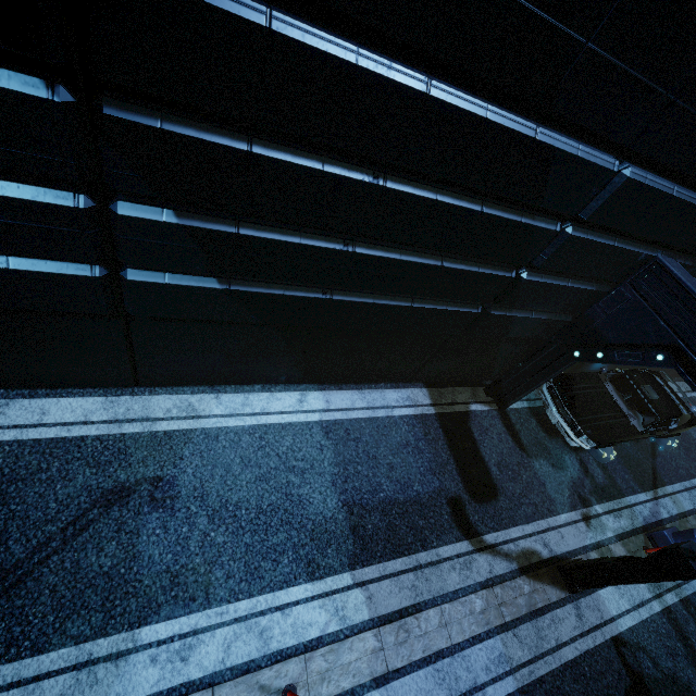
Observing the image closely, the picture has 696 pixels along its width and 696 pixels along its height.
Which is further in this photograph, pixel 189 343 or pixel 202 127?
pixel 189 343

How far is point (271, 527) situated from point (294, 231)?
484 centimetres

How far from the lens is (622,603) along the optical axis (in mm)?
7520

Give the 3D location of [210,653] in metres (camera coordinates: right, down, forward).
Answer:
(-1.88, 4.17, 4.76)

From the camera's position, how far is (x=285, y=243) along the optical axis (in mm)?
4301

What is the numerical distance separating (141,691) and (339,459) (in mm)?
4179

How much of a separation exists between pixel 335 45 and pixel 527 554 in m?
9.12

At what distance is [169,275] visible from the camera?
14.4ft

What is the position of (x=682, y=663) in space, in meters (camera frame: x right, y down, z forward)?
(6.91, 6.53, 7.19)

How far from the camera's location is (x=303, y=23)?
2752 millimetres

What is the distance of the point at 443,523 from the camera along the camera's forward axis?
280 inches

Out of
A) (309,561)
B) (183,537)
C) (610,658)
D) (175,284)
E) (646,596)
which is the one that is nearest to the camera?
(175,284)

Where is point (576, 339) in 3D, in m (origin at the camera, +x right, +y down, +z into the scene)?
(4.99, -0.18, 7.59)

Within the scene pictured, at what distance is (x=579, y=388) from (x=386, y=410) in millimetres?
5076

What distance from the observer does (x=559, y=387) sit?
880 centimetres

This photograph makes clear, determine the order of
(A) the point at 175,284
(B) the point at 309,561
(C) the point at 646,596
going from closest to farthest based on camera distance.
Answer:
(A) the point at 175,284
(B) the point at 309,561
(C) the point at 646,596

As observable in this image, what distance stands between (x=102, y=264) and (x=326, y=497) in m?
5.17

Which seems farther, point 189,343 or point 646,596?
point 646,596

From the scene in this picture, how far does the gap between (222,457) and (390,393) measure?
416 cm

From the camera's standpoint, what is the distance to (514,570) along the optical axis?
7098 mm

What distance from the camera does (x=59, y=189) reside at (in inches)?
131

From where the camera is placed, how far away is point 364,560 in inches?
242
